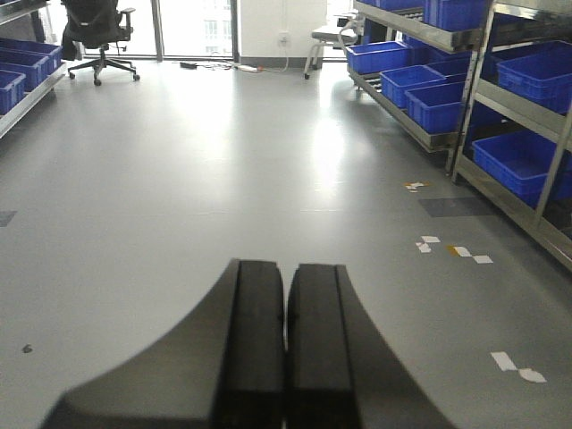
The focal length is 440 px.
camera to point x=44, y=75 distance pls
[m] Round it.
3.0

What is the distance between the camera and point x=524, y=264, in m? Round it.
1.8

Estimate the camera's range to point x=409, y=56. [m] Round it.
3.6

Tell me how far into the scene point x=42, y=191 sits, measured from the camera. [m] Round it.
2.1

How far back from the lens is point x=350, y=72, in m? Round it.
3.7

